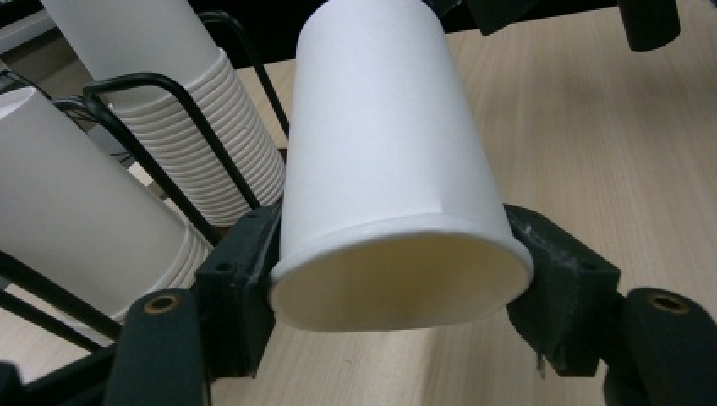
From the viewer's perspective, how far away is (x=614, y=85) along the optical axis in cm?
27.1

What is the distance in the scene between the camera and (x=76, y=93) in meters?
1.323

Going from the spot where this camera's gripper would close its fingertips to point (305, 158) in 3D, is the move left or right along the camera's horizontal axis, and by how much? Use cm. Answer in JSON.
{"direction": "left", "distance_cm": 2.2}

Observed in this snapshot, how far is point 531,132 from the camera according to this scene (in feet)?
0.855

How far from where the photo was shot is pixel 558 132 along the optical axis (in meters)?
0.253

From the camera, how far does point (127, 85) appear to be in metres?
0.175

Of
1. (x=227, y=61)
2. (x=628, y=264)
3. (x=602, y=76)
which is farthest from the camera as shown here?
(x=602, y=76)

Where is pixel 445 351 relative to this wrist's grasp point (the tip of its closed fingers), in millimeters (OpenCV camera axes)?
(31, 63, 59)

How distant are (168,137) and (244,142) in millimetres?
44

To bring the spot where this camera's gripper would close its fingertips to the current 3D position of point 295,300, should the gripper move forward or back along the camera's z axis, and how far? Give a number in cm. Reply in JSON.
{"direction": "back", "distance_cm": 3.7}

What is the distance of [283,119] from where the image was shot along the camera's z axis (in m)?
0.267

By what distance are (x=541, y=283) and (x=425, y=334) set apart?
0.117 meters

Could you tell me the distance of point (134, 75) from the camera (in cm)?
17.4

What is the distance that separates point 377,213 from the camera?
6.0 centimetres

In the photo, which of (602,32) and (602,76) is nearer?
(602,76)

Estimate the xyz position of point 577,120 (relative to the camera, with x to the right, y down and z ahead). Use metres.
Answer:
(0.155, -0.057, 0.256)

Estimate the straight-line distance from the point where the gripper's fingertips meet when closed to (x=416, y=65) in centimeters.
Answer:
4.9

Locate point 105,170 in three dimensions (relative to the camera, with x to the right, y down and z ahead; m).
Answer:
(-0.111, -0.014, 0.161)

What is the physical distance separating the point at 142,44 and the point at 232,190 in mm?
96

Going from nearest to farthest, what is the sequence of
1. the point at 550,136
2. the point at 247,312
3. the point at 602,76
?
the point at 247,312 → the point at 550,136 → the point at 602,76

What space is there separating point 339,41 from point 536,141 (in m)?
0.210

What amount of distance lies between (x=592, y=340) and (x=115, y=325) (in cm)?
17.0

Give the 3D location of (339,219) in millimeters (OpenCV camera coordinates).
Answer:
(-3, 3, 63)

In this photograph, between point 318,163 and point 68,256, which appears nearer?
point 318,163

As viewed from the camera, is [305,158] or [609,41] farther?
[609,41]

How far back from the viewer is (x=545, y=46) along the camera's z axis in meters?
0.336

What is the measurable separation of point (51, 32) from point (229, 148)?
1493 mm
